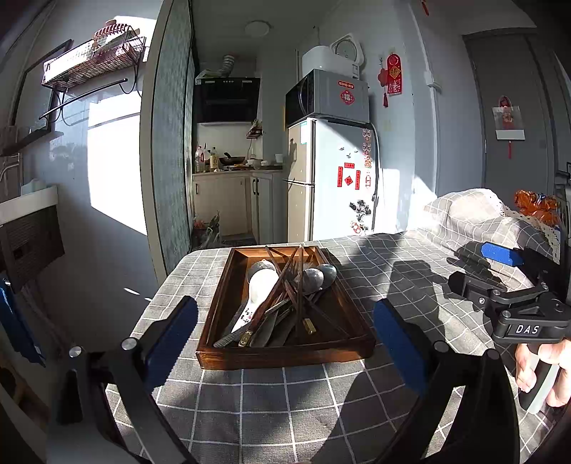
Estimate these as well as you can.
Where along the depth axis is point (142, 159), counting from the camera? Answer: It's about 551 mm away.
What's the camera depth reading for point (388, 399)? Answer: Estimated at 138 mm.
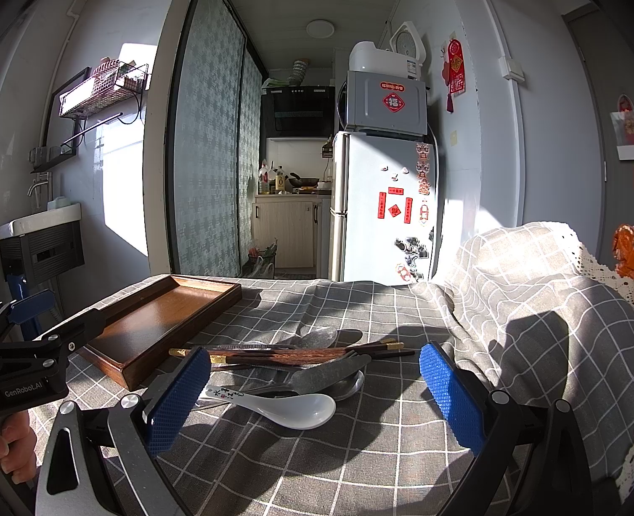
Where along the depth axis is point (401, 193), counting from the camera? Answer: It's about 901 mm away.
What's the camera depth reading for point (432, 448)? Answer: Estimated at 147 mm.
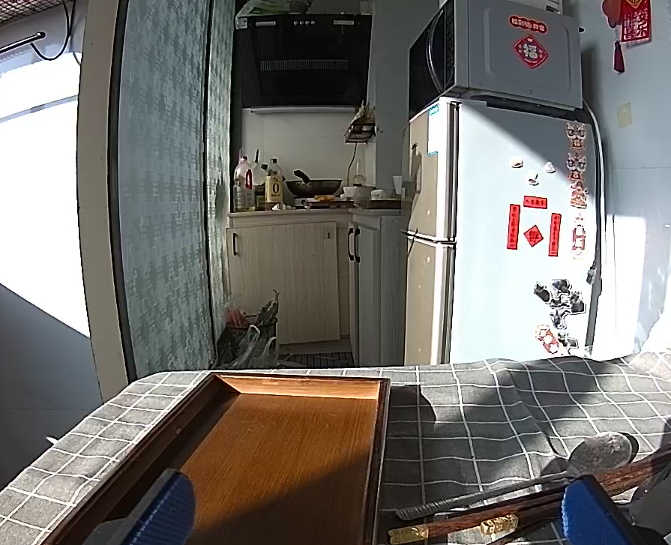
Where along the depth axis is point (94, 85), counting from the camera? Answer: It's about 672 mm away.
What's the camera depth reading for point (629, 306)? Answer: Estimated at 879 mm.
